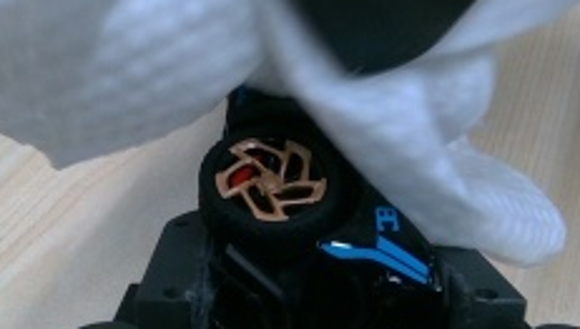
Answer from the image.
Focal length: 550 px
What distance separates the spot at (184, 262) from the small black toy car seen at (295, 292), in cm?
1.6 cm
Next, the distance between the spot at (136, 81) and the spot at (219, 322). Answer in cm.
3.7 cm
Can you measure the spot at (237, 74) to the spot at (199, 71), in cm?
0.5 cm
